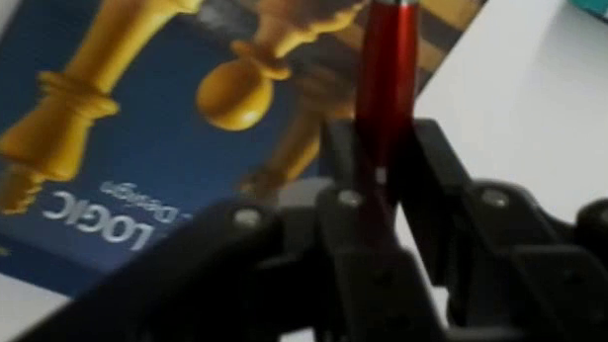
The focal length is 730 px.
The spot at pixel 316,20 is 4.3 cm above the tabletop.
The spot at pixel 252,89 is 4.5 cm above the tabletop.
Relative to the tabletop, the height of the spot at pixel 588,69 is 0.0 cm.
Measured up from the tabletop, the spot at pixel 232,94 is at 4.5 cm.
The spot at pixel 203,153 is 4.6 cm above the tabletop.
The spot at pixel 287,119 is 4.5 cm above the tabletop.
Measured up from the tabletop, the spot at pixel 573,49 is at 0.0 cm.
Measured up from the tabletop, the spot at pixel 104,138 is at 4.5 cm.
